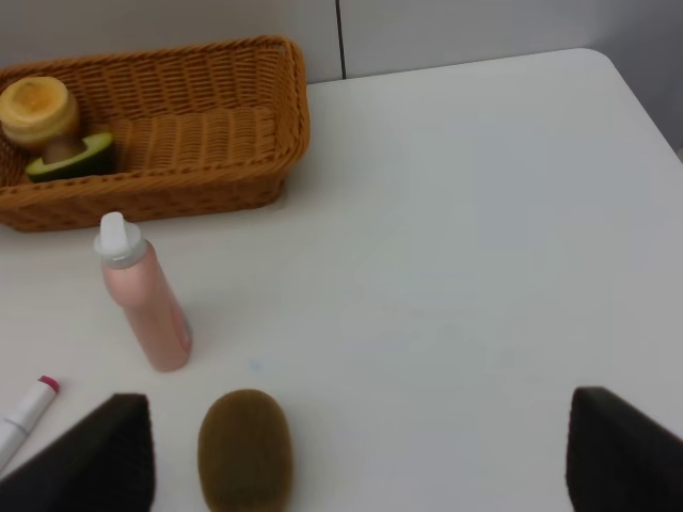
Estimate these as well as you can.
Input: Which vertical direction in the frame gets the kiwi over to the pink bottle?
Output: up
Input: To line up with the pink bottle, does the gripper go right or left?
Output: left
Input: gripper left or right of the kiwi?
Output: right
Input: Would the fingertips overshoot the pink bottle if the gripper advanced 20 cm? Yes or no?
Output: No.
